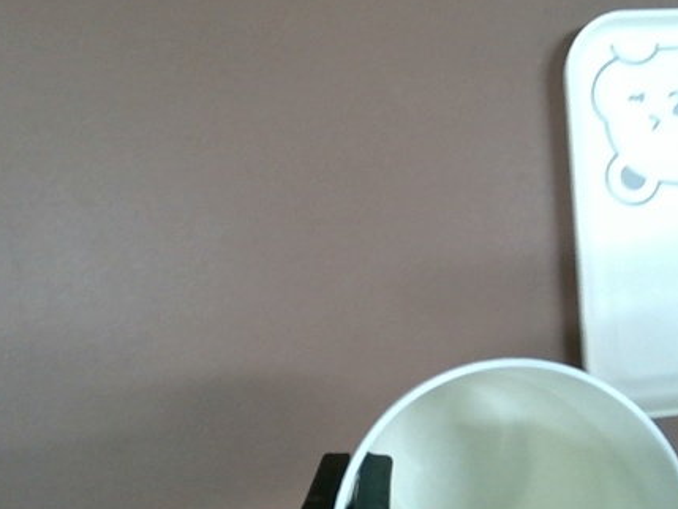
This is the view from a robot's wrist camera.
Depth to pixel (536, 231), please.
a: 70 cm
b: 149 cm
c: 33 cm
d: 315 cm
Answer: c
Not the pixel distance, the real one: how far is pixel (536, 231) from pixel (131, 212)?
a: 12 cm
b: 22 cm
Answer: b
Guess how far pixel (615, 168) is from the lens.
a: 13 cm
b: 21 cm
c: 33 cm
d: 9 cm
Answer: c
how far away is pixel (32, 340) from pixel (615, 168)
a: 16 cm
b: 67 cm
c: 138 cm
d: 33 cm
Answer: d
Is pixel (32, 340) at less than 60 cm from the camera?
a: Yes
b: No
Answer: a
